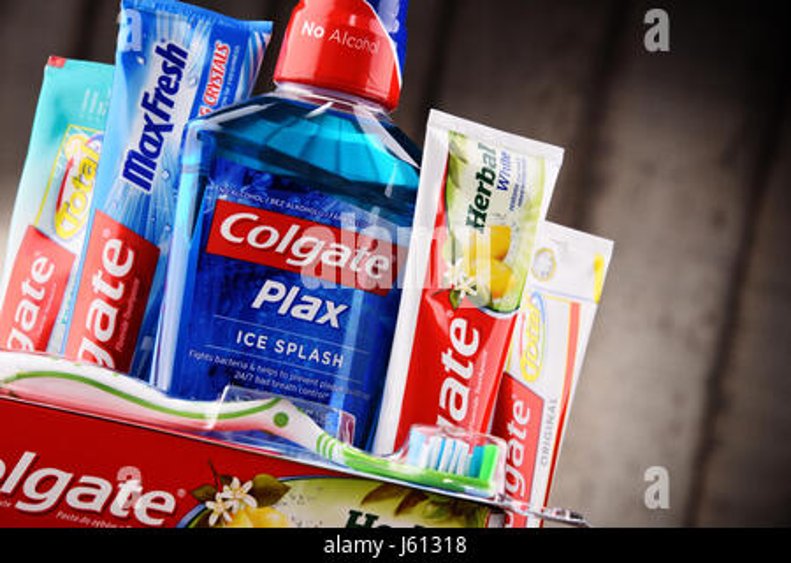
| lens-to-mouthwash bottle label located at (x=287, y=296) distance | 0.535 m |
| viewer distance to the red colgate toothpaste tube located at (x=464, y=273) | 0.555 m |
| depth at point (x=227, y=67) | 0.615 m |
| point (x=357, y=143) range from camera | 0.557 m |
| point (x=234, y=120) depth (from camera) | 0.552 m |
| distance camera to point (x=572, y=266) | 0.647 m |
